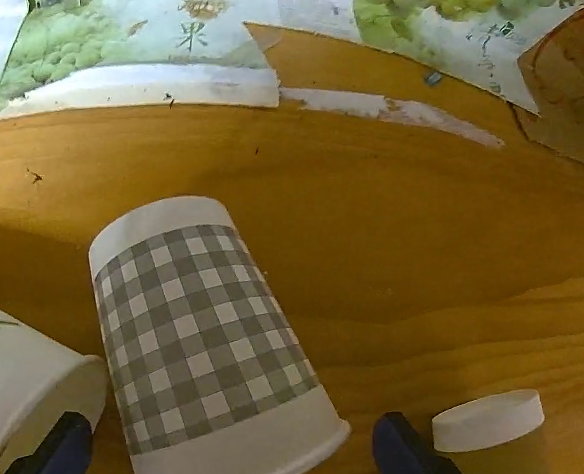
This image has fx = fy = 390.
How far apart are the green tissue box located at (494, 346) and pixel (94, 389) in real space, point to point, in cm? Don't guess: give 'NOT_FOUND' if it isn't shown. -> NOT_FOUND
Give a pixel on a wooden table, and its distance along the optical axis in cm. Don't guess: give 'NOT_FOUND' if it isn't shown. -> (418, 241), 18.9 cm
